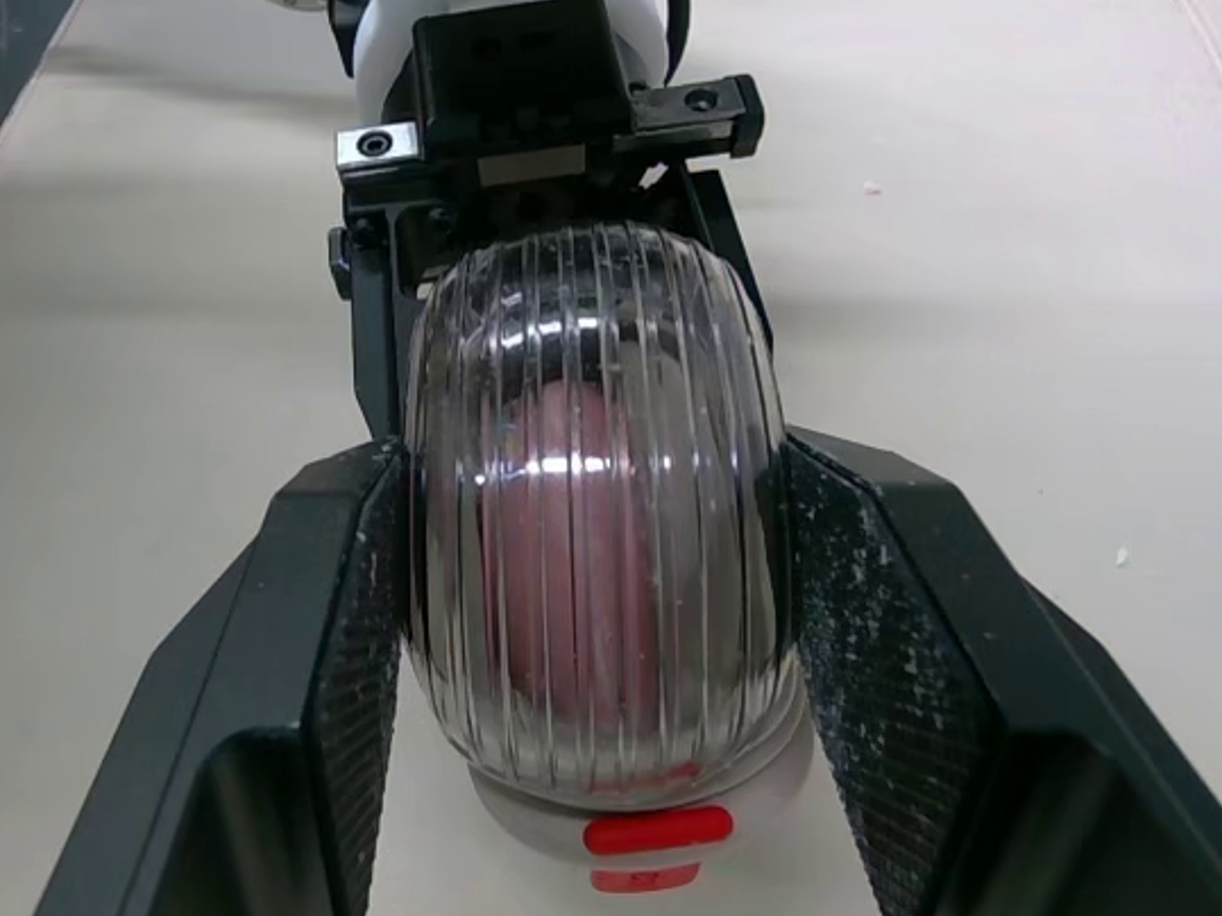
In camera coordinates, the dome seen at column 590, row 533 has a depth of 0.090 m.
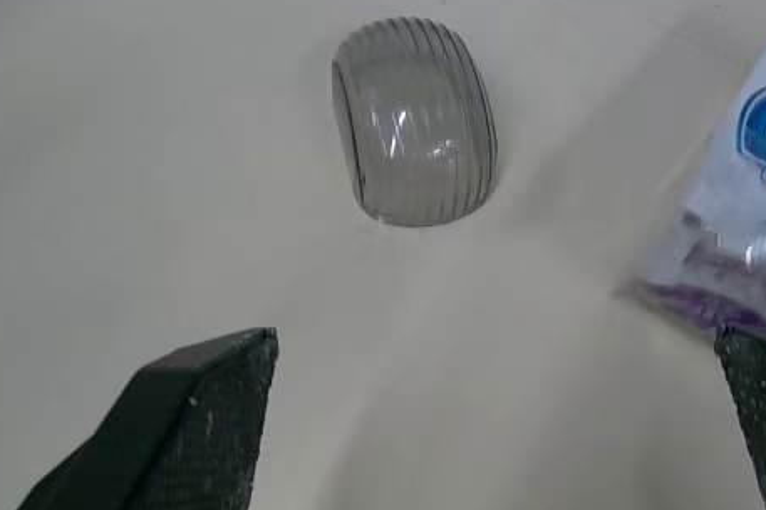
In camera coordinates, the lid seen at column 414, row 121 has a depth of 0.188 m.
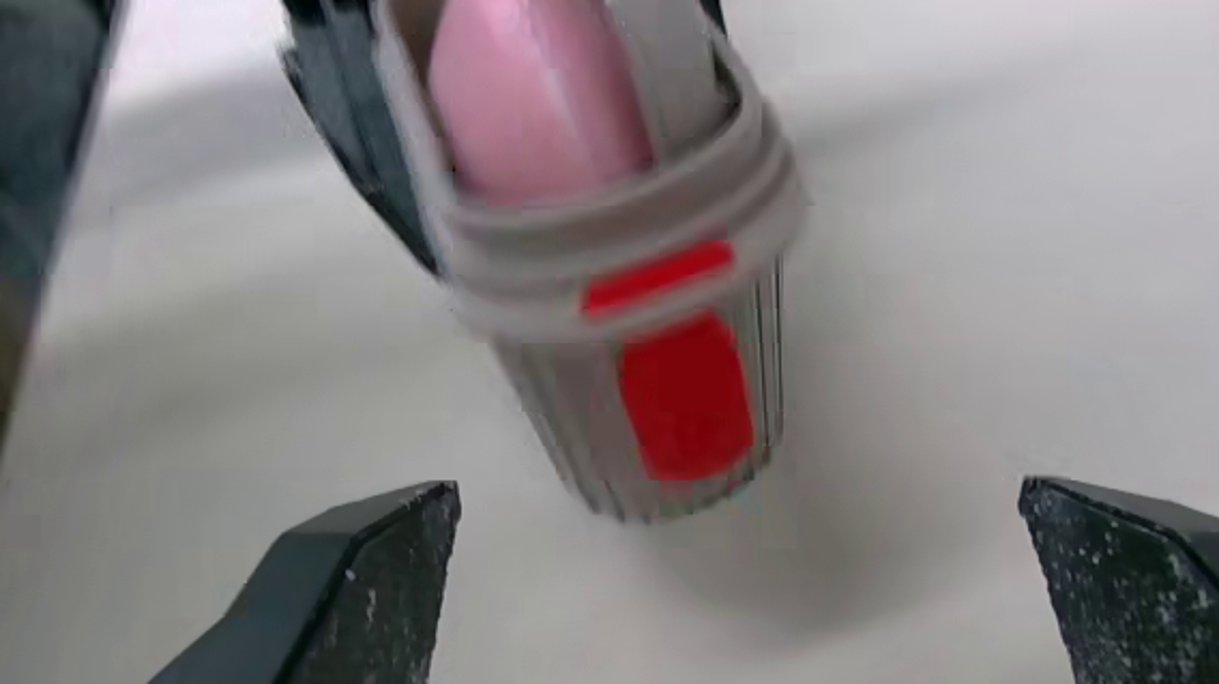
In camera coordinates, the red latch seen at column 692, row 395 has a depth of 0.116 m.
